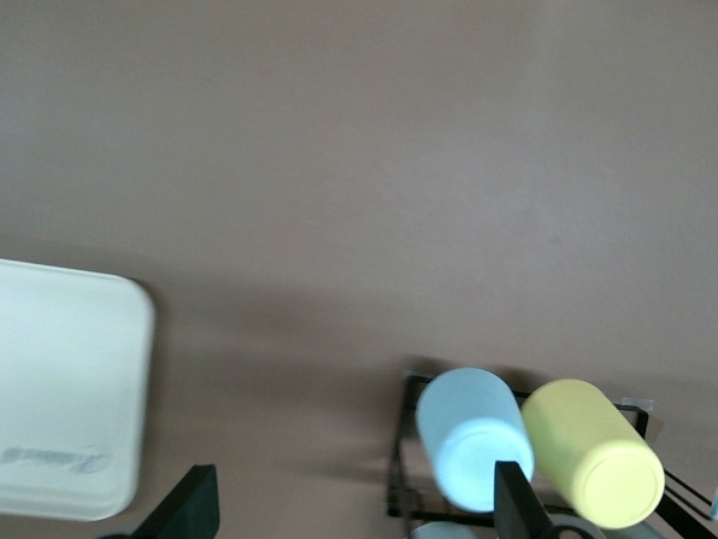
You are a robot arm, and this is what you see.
To be level with the blue cup at pixel (471, 437), the gripper must still advance 11.0 cm.
With respect to the fingers, the blue cup at pixel (471, 437) is located on the right.
The distance between the lens and the yellow cup at pixel (590, 453) is 26.9 cm.
